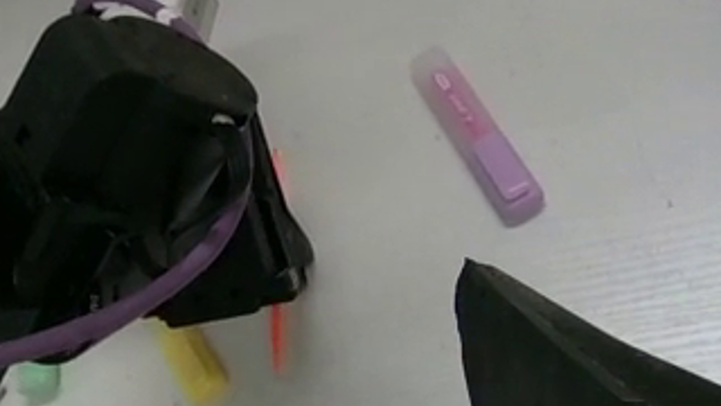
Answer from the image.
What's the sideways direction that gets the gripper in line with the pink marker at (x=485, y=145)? Right
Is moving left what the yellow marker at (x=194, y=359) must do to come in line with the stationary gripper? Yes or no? No
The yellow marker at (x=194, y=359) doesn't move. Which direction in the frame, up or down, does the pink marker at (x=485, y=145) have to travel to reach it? Down
